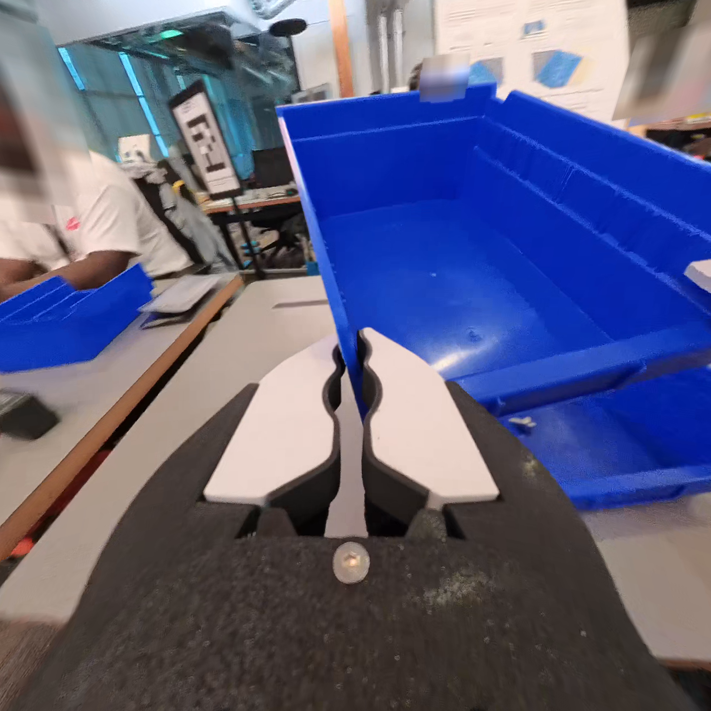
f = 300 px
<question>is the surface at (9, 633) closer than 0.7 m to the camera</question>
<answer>Nope</answer>
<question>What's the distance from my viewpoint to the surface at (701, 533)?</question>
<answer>I'd say 0.266 m.</answer>
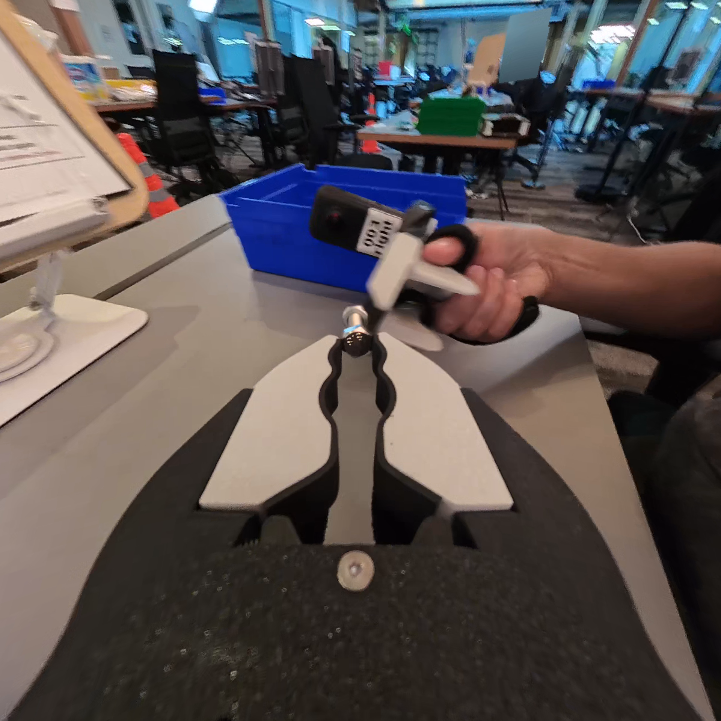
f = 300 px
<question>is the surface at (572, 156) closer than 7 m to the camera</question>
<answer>Yep</answer>
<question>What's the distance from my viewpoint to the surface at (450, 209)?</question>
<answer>I'd say 0.481 m.</answer>
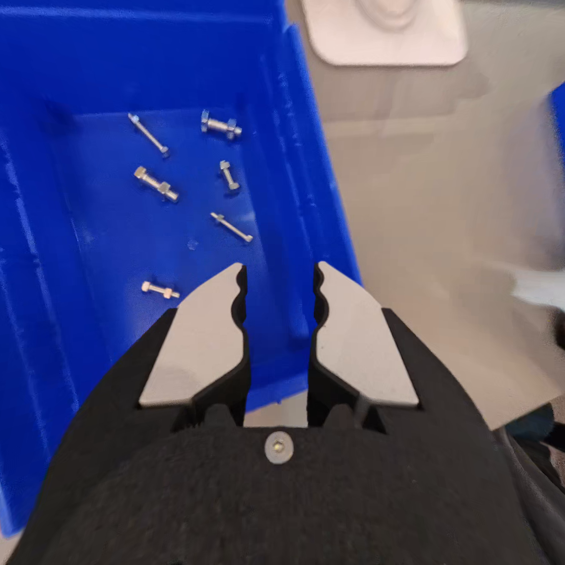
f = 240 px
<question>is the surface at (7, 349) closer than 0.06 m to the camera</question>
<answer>Nope</answer>
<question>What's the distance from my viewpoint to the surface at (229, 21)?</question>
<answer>I'd say 0.170 m.</answer>
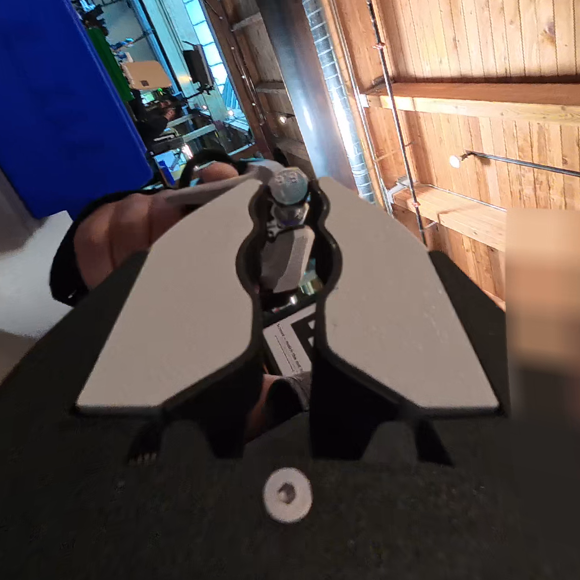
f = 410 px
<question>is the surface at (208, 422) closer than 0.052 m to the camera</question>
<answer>Nope</answer>
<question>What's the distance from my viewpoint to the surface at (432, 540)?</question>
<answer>I'd say 0.051 m.</answer>
